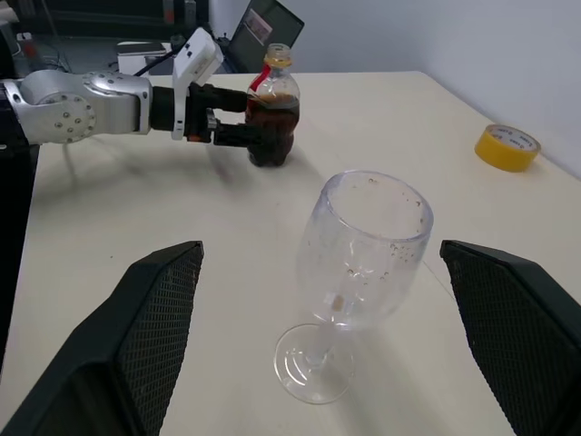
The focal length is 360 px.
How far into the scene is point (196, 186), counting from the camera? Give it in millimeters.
Approximately 431 mm.
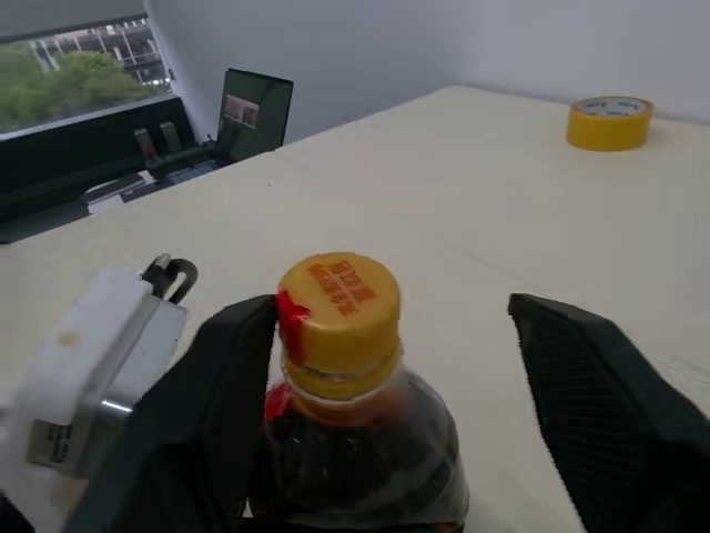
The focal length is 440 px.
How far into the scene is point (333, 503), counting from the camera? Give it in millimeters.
Approximately 95 mm.
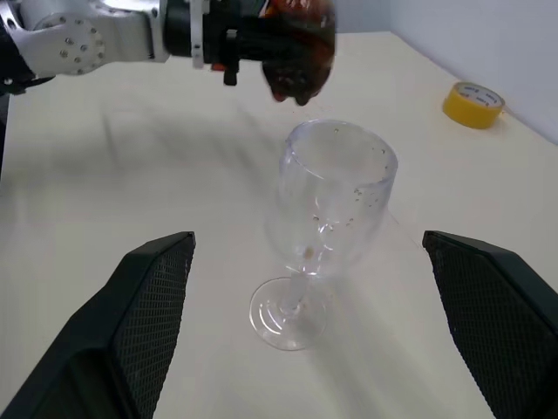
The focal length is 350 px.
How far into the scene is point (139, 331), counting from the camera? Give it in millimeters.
Approximately 65 mm.
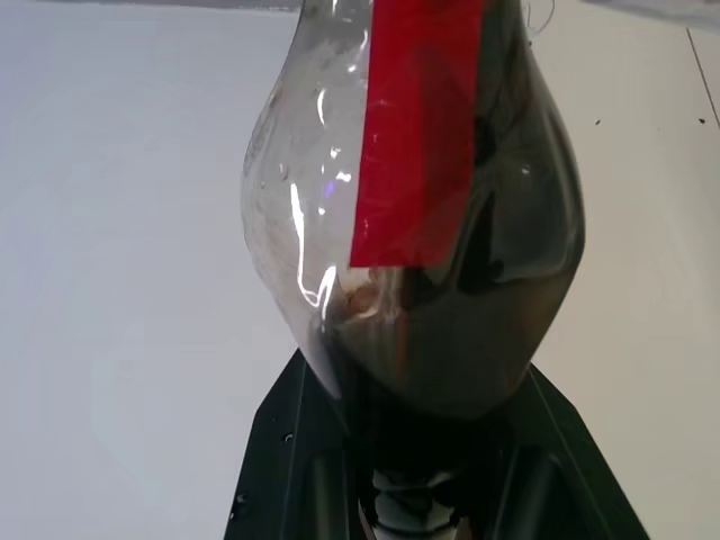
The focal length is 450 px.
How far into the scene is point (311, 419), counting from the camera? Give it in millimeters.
Approximately 67 mm.
